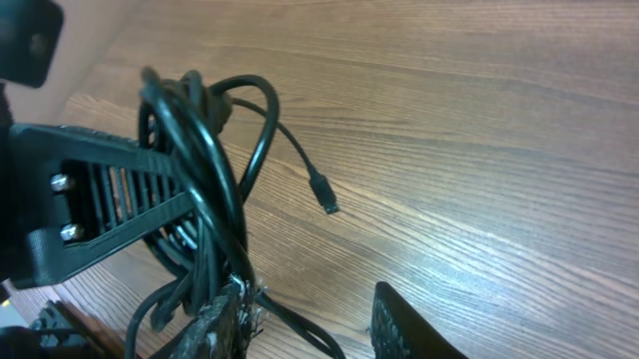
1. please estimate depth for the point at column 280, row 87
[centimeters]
Maybe 58.7 cm.
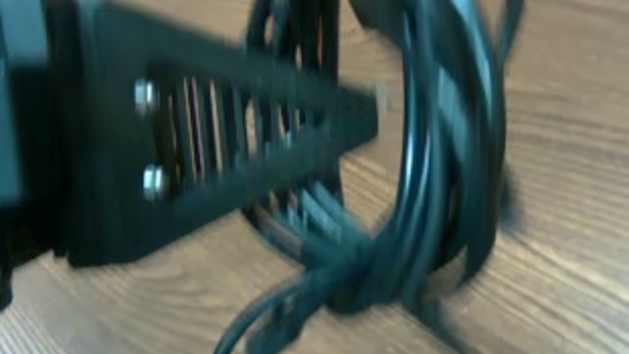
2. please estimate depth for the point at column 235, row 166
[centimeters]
Maybe 17.6 cm.
